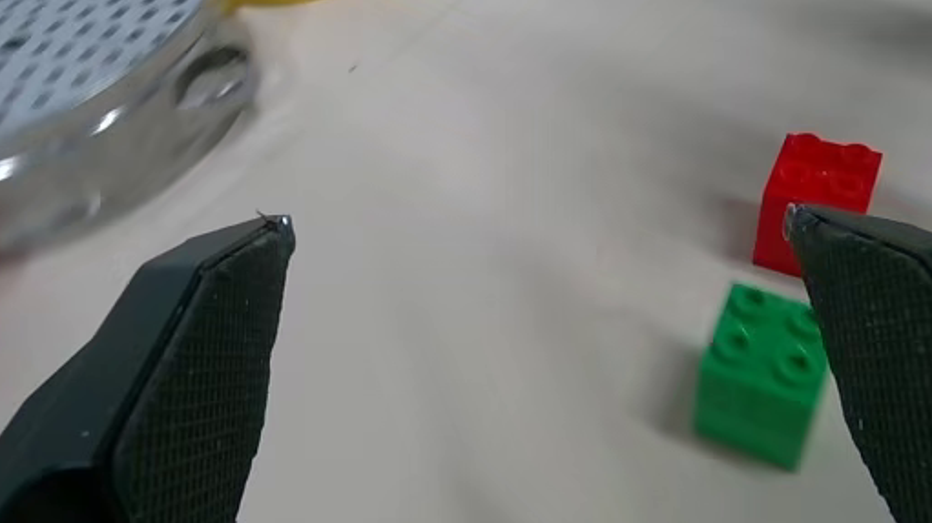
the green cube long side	4 centimetres
